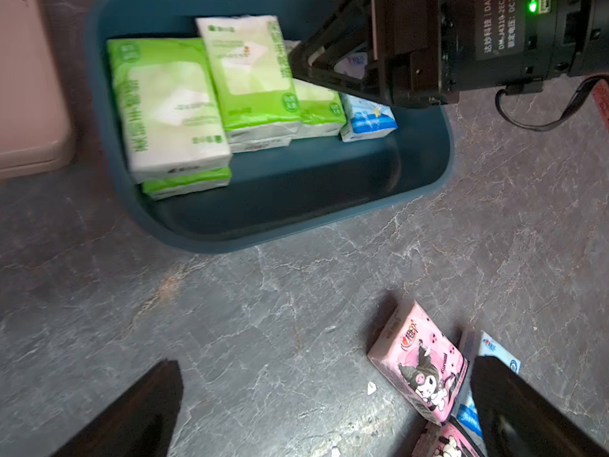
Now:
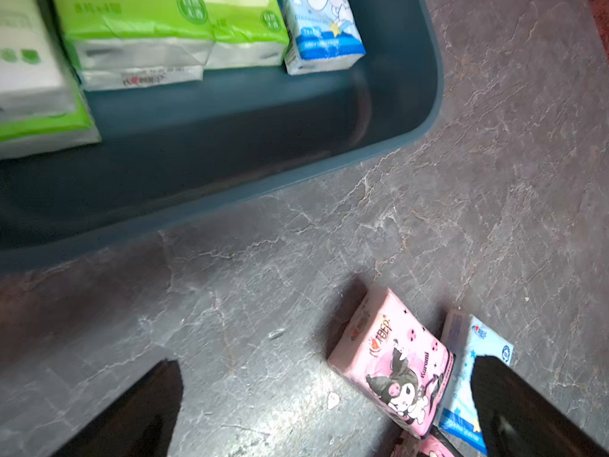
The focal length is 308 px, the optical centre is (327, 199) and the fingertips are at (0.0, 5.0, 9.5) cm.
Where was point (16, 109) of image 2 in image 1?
[204, 166]
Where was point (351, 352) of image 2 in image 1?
[386, 346]
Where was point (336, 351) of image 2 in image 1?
[374, 347]
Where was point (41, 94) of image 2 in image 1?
[219, 159]
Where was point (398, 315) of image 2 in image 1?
[422, 321]
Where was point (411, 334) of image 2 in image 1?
[432, 337]
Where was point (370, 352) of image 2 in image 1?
[401, 347]
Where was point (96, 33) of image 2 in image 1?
[237, 125]
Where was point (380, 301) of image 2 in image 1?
[408, 309]
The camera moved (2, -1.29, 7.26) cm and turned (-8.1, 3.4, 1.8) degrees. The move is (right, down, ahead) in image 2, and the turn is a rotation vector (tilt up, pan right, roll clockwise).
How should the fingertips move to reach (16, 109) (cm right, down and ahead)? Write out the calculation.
Same point in image 1: (204, 166)
Lens distortion: small
Corrected for the turn = (204, 166) rotated by (8.1, -3.4, -1.8) degrees = (177, 124)
Shift in x = 177 − 16 = 161 px
Pixels from centre = 177 − 327 = -150 px
Depth = (focal length × move right − pixels from centre × move ahead) ÷ shift = (308 × 2 − (-150) × 7.26) ÷ 161 = (616 − (-1089)) ÷ 161 = 1705 ÷ 161 = 10.6 cm
Right of the camera ≈ -10.8 cm
Down from the camera ≈ -2.9 cm
From the fingertips = (right, down, depth) − fingertips = (-10.8, -2.9, 10.6) − (0.0, 5.0, 9.5) = (-10.8, -7.9, 1.1) cm
Between the fingers? no
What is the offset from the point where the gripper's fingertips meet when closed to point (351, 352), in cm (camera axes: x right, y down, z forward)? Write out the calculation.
Same point in image 1: (386, 346)
Lens distortion: small
Corrected for the turn = (386, 346) rotated by (8.1, -3.4, -1.8) degrees = (368, 293)
Shift in y = 293 − 352 = -59 px
Pixels from centre = 293 − 199 = 94 px
Depth = (focal length × move down − pixels from centre × move ahead) ÷ shift = (308 × (-1.29) − 94 × 7.26) ÷ (-59) = (-397.32 − 682.44) ÷ (-59) = -1079.76 ÷ (-59) = 18.3 cm
Right of the camera ≈ 1.4 cm
Down from the camera ≈ 8.5 cm
From the fingertips = (right, down, depth) − fingertips = (1.4, 8.5, 18.3) − (0.0, 5.0, 9.5) = (1.4, 3.5, 8.8) cm
Between the fingers? no
